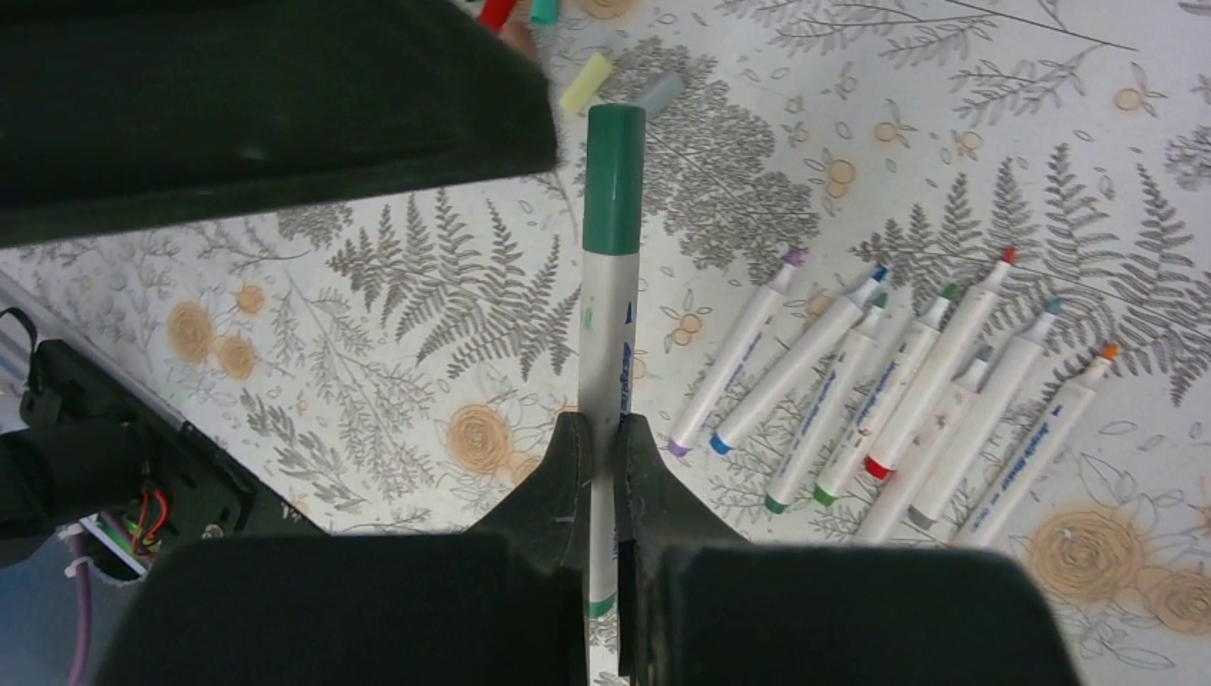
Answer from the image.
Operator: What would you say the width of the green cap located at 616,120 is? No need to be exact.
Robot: I'd say 1 cm.
